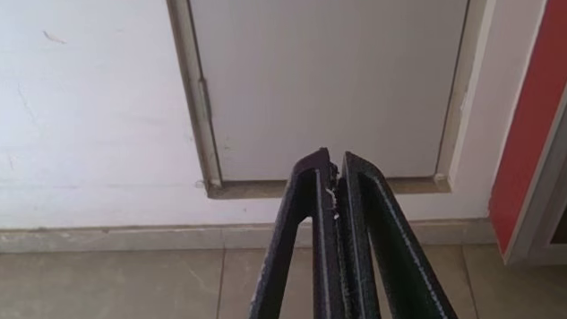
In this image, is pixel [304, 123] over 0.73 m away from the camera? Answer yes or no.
Yes.
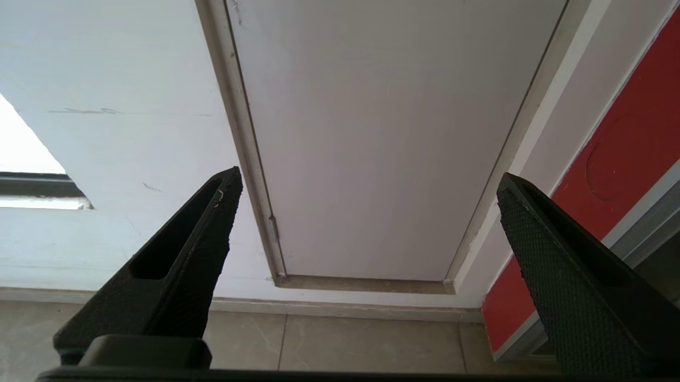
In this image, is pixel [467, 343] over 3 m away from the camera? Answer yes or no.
No.
